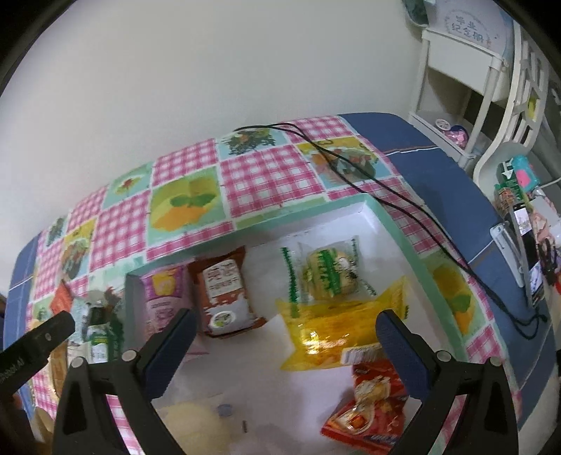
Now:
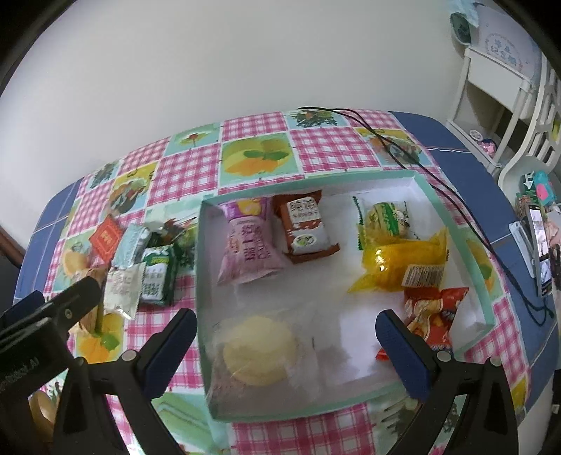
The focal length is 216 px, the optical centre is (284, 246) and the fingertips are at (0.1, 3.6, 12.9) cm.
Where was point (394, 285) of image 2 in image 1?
[332, 362]
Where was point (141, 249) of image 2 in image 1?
[85, 327]
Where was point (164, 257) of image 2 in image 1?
[103, 337]
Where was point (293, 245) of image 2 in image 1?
[210, 327]
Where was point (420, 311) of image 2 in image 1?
[360, 400]
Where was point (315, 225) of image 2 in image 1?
[234, 298]
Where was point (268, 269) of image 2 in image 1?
[188, 355]
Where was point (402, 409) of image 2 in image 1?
out of view
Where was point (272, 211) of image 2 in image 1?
[192, 279]
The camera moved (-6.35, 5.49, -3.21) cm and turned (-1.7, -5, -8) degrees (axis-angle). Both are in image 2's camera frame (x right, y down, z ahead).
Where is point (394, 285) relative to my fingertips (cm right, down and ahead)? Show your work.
In image 1: (332, 362)
Lens distortion: too large to triangulate
Estimated depth ≈ 17.3 cm
Right of the camera ≈ 9.9 cm
Down from the camera ≈ 3.5 cm
Offset = (right, down, depth) - fingertips = (9.9, 3.5, 17.3) - (0.1, 3.6, 12.9) = (9.8, -0.1, 4.4) cm
Between the fingers? no
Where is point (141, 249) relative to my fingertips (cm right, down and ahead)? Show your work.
In image 1: (85, 327)
Lens distortion: too large to triangulate
Estimated depth ≈ 21.6 cm
Right of the camera ≈ -17.0 cm
Down from the camera ≈ 0.4 cm
Offset = (right, down, depth) - fingertips = (-17.0, 0.4, 21.6) - (0.1, 3.6, 12.9) = (-17.1, -3.2, 8.7) cm
Between the fingers? no
